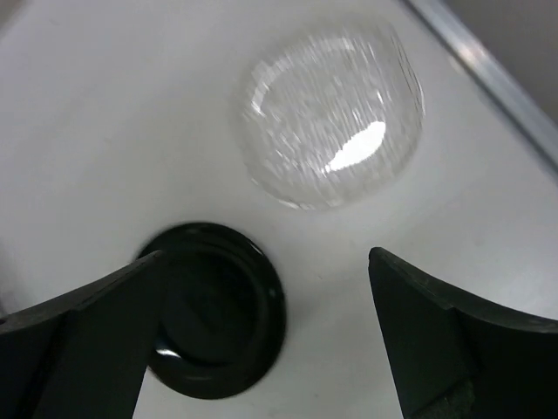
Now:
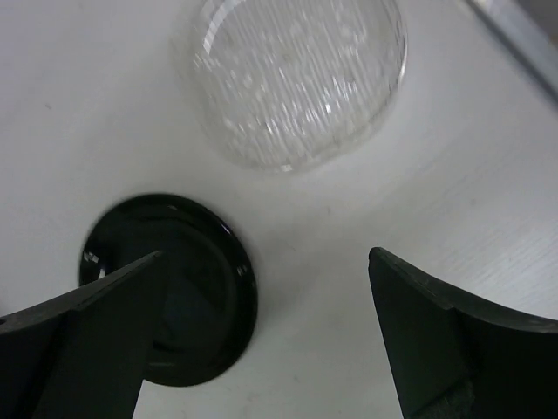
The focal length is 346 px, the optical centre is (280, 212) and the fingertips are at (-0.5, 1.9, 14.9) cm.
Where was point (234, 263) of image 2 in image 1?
[266, 284]
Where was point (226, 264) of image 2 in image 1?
[258, 285]
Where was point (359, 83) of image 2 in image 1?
[383, 139]
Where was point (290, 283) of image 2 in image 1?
[315, 306]
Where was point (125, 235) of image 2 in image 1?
[172, 256]
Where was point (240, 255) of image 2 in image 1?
[272, 278]
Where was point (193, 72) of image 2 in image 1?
[242, 123]
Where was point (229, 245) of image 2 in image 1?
[263, 269]
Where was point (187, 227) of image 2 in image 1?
[226, 252]
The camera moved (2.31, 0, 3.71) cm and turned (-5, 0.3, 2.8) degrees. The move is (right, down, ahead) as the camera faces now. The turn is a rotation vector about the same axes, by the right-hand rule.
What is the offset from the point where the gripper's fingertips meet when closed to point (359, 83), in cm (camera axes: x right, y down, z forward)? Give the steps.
Match in image 1: (383, 139)
Lens distortion: small
Without the rotation = (383, 139) rotated by (5, -0.3, -2.8) degrees = (379, 102)
Parallax in x = 379 - 359 = 20 px
Pixels from centre = 379 - 280 = 99 px
Depth = (focal length * move right - pixels from centre * move ahead) / parallax = (346 * 2.31 - 99 * 3.71) / 20 = (799.26 - 367.29) / 20 = 431.97 / 20 = 21.6 cm
Right of the camera = (x - centre x) * depth / focal length = (359 - 280) * 21.6 / 346 = 4.9 cm
Down from the camera = (y - centre y) * depth / focal length = (83 - 212) * 21.6 / 346 = -8.1 cm
Offset = (right, down, depth) - fingertips = (4.9, -8.1, 21.6) - (-0.5, 1.9, 14.9) = (5.4, -10.0, 6.7) cm
Between the fingers? no
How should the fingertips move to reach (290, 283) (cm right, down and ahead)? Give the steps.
Match in image 1: (315, 306)
Lens distortion: small
Without the rotation = (315, 306) rotated by (5, -0.3, -2.8) degrees = (316, 272)
Parallax in x = 316 - 290 = 26 px
Pixels from centre = 316 - 280 = 36 px
Depth = (focal length * move right - pixels from centre * move ahead) / parallax = (346 * 2.31 - 36 * 3.71) / 26 = (799.26 - 133.56) / 26 = 665.7 / 26 = 25.6 cm
Right of the camera = (x - centre x) * depth / focal length = (290 - 280) * 25.6 / 346 = 0.7 cm
Down from the camera = (y - centre y) * depth / focal length = (283 - 212) * 25.6 / 346 = 5.3 cm
Offset = (right, down, depth) - fingertips = (0.7, 5.3, 25.6) - (-0.5, 1.9, 14.9) = (1.2, 3.4, 10.7) cm
Between the fingers? no
